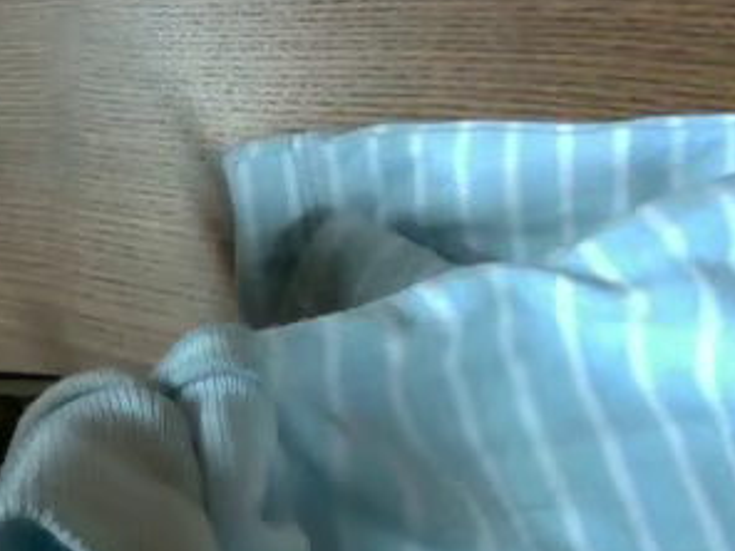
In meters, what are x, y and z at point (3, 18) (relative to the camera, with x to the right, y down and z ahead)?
(-0.112, -0.080, 0.235)

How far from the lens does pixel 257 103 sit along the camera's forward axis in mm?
207

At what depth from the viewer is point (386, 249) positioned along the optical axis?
0.190 meters

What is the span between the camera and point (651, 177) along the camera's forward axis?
175 millimetres

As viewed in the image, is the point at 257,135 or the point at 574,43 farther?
the point at 257,135

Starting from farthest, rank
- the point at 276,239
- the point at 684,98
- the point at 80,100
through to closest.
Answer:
the point at 80,100
the point at 276,239
the point at 684,98

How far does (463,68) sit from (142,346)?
0.371 ft

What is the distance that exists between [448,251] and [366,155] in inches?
1.17

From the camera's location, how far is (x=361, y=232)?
192 mm

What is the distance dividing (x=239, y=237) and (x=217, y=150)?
0.085ft

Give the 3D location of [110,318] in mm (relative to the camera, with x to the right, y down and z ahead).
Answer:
(-75, 13, 226)

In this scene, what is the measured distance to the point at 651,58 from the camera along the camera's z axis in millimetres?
176

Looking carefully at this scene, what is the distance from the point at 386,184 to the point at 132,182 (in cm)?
7.6

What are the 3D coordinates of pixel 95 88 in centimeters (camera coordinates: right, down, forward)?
(-7.9, -5.4, 22.4)

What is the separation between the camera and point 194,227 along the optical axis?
0.215 meters

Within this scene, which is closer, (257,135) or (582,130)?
(582,130)

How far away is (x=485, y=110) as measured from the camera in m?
0.187

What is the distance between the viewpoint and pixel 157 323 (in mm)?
220

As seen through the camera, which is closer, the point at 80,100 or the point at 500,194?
the point at 500,194

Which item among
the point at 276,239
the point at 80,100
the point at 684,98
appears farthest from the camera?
the point at 80,100

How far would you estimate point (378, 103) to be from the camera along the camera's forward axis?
195 mm

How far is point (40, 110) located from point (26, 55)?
18mm
